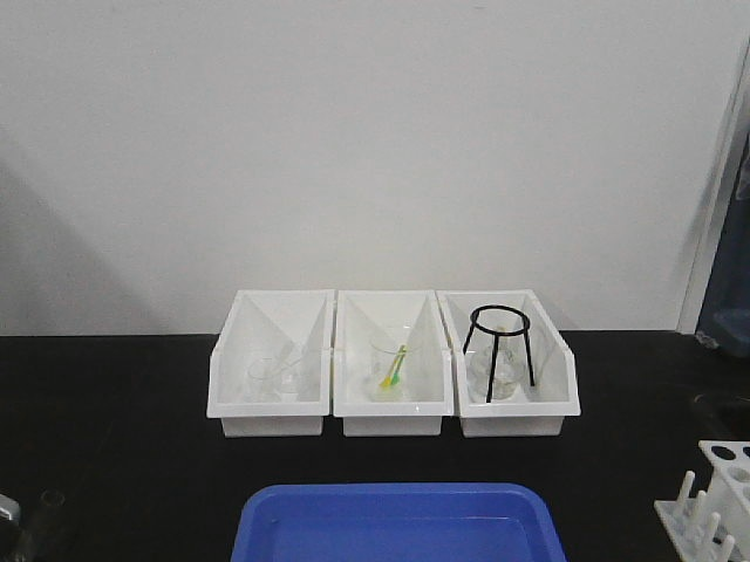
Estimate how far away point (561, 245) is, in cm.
96.1
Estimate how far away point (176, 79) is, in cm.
84.3
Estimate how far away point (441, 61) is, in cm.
83.7
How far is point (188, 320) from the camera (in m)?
1.003
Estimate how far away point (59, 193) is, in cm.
90.3
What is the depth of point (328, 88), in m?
0.849
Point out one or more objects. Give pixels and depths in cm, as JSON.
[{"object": "black wire tripod stand", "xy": [488, 307], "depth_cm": 91.4}, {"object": "glass flask in right bin", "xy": [509, 381], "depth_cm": 85.8}, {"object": "glassware in left bin", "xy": [268, 378], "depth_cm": 87.5}, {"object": "grey pegboard drying rack", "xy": [725, 319], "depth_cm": 96.8}, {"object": "beaker in middle bin", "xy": [389, 354], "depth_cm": 93.6}]
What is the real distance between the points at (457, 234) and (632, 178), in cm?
29.0
